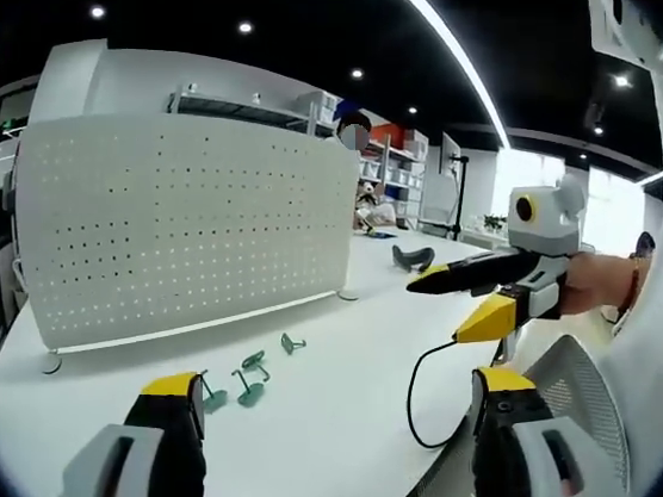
For this photo, is the point at (530, 130) or the white table at pixel (338, 359) closer to the camera? The white table at pixel (338, 359).
Tell me how far into the scene the upright pegboard at pixel (184, 234) sits, measured from the camera. A rough figure will do. Approx. 0.36 m.
distance from camera to the point at (327, 401)? A rough figure will do. Approx. 0.29 m.
By how much does the camera's distance to the point at (490, 217) exceed its distance to the point at (218, 365)? A rough figure will do. Approx. 3.14 m.
the point at (212, 142) or the point at (273, 116) nearer to camera The point at (212, 142).
